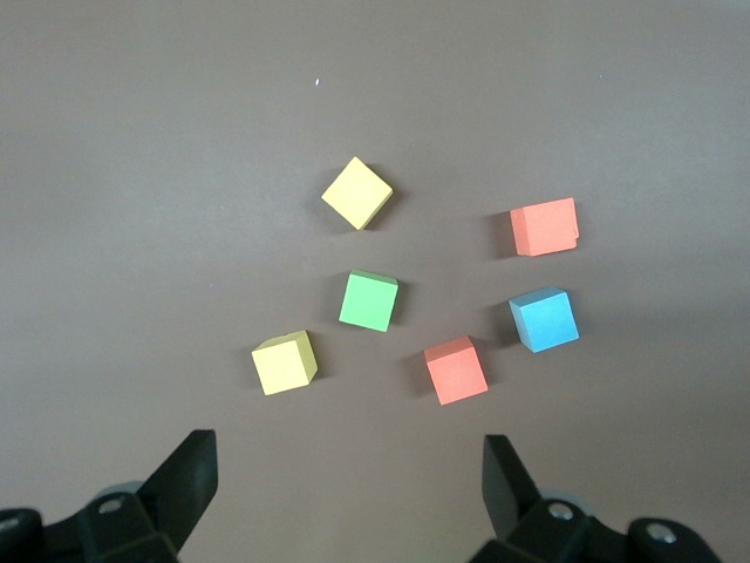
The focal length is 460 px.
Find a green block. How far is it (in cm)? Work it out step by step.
Position in the image: (370, 300)
Edge pixels: (363, 326), (375, 275)
Span in the image = √((375 − 363)² + (326 − 275)²) = 52 px
True span ≈ 6.6 cm
Depth = focal length × true span ÷ span in the image = 460 × 6.6 ÷ 52 = 58.4 cm
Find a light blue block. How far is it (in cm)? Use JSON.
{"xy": [544, 320], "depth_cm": 55.8}
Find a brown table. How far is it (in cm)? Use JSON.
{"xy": [141, 141], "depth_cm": 60.7}
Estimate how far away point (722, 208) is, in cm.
59.0
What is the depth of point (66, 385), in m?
0.65
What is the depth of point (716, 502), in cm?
63.7
